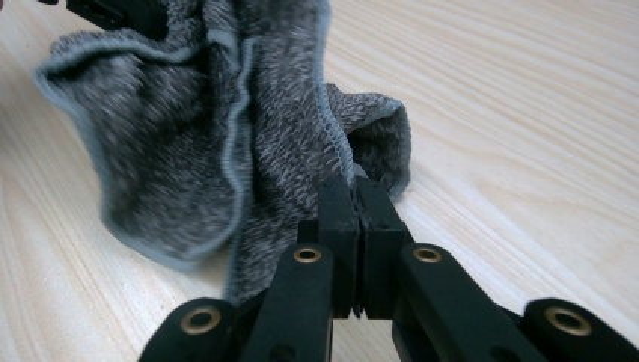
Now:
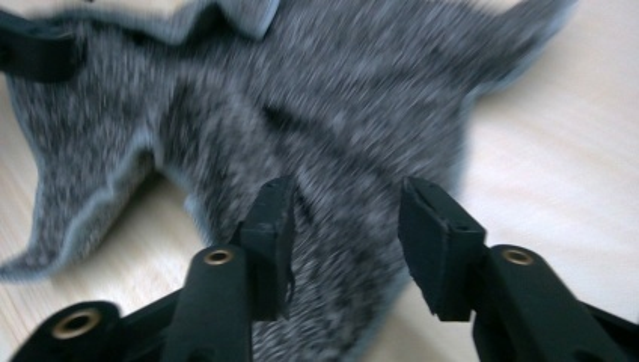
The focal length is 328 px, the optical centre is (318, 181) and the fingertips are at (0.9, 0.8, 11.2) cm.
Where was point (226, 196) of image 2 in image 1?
[259, 147]
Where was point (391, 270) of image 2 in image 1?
[391, 200]
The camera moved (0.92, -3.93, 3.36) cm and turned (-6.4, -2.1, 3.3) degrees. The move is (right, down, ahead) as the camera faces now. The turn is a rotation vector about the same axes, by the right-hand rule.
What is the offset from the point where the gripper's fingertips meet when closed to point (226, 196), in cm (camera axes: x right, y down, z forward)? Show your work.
Match in image 1: (259, 147)
Lens distortion: small
With the camera's turn undone = (259, 147) rotated by (6.4, 2.1, -3.3) degrees = (267, 113)
Disparity in y = 113 - 196 = -83 px
Pixels from centre = 113 - 181 = -68 px
Depth = (focal length * move down - pixels from centre * move ahead) / disparity = (328 * (-3.93) - (-68) * 3.36) / (-83) = (-1289.04 - (-228.48)) / (-83) = -1060.56 / (-83) = 12.8 cm
Right of the camera = (x - centre x) * depth / focal length = (226 - 318) * 12.8 / 328 = -3.6 cm
Down from the camera = (y - centre y) * depth / focal length = (196 - 181) * 12.8 / 328 = 0.6 cm
From the fingertips = (right, down, depth) - fingertips = (-3.6, 0.6, 12.8) - (0.9, 0.8, 11.2) = (-4.5, -0.2, 1.6) cm
Between the fingers? no
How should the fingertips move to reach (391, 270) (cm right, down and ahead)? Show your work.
Match in image 1: (391, 200)
Lens distortion: small
With the camera's turn undone = (391, 200) rotated by (6.4, 2.1, -3.3) degrees = (404, 159)
Disparity in y = 159 - 270 = -111 px
Pixels from centre = 159 - 181 = -22 px
Depth = (focal length * move down - pixels from centre * move ahead) / disparity = (328 * (-3.93) - (-22) * 3.36) / (-111) = (-1289.04 - (-73.92)) / (-111) = -1215.12 / (-111) = 10.9 cm
Right of the camera = (x - centre x) * depth / focal length = (391 - 318) * 10.9 / 328 = 2.4 cm
Down from the camera = (y - centre y) * depth / focal length = (270 - 181) * 10.9 / 328 = 3.0 cm
From the fingertips = (right, down, depth) - fingertips = (2.4, 3.0, 10.9) - (0.9, 0.8, 11.2) = (1.5, 2.2, -0.3) cm
Between the fingers? no
